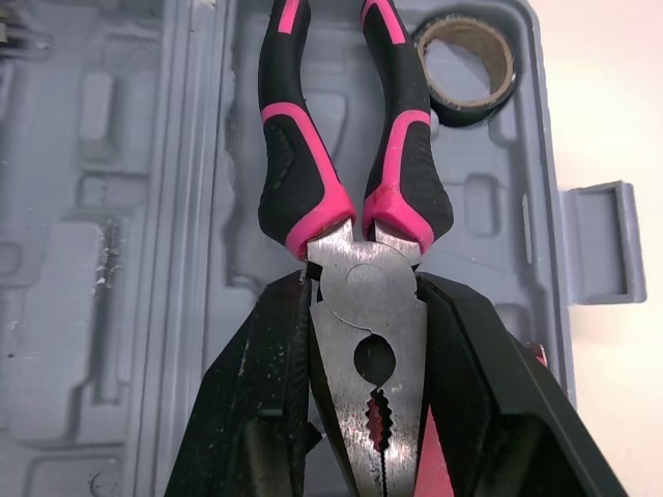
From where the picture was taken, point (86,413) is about 12 cm away.
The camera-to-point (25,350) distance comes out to 11 cm.
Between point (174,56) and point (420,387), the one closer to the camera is point (420,387).
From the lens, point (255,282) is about 13 cm away.
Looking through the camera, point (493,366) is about 6 cm away.
